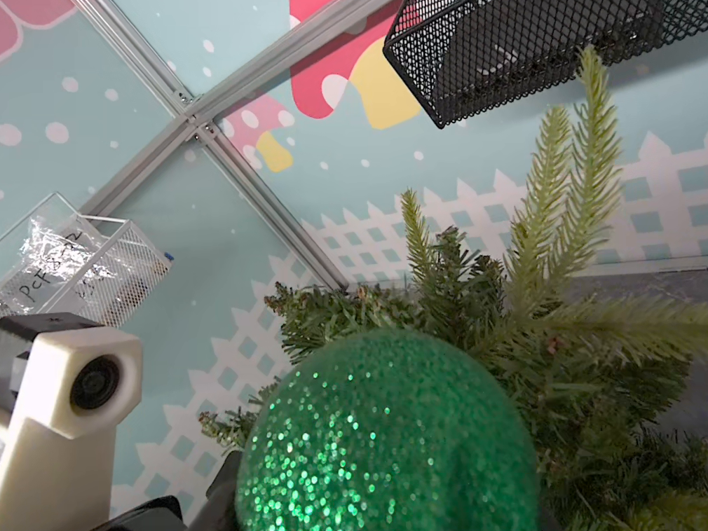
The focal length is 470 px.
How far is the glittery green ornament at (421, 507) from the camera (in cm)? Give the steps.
Real size ≈ 4.9 cm
Opposite edges: (236, 507), (538, 507)
Size in pixels = 538 − 236 = 302 px
Depth = focal length × real size / size in pixels = 470 × 4.9 / 302 = 7.6 cm
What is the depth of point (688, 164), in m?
0.51
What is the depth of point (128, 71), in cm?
76.2
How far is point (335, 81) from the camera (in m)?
0.65
